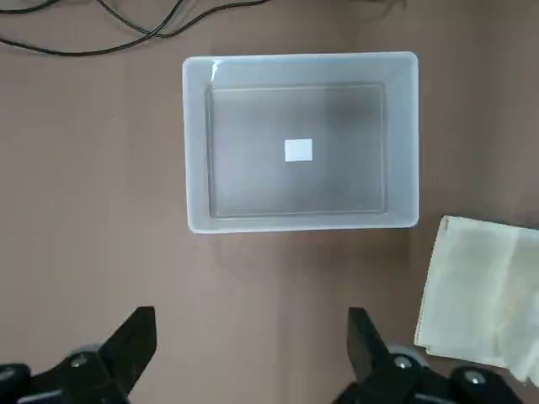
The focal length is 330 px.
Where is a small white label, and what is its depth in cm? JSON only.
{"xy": [298, 149], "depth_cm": 55.2}
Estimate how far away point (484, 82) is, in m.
0.542
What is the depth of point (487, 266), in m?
0.553
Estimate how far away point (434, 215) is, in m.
0.555
